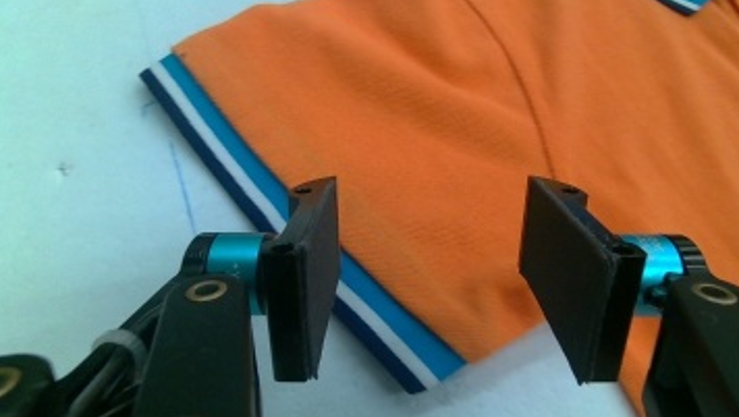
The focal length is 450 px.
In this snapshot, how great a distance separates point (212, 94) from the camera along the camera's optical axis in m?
0.159

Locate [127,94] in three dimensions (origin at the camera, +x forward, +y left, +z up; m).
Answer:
(0.164, 0.086, 0.041)

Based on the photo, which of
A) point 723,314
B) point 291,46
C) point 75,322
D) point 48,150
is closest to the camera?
point 723,314

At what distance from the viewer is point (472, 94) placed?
18.3 centimetres

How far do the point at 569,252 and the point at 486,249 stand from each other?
0.203ft

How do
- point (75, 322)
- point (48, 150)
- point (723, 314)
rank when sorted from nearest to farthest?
point (723, 314) < point (75, 322) < point (48, 150)

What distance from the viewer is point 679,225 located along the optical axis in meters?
0.167

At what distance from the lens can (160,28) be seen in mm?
182

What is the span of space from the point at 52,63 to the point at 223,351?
159mm

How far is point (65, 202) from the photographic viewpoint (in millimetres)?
142

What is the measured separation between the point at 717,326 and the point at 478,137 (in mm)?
122

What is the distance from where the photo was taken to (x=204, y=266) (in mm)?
82

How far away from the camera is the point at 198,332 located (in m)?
0.063

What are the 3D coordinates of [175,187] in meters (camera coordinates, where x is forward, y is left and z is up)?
(0.150, 0.063, 0.007)

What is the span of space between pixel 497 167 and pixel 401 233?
2.01 inches

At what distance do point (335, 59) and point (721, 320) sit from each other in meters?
0.151

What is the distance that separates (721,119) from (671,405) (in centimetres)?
19.0

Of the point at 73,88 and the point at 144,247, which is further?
the point at 73,88

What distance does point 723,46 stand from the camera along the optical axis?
229mm

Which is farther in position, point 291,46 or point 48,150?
point 291,46

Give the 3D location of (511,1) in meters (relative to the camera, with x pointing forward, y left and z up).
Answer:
(0.218, -0.070, 0.103)

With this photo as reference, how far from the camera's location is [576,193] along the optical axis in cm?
10.0
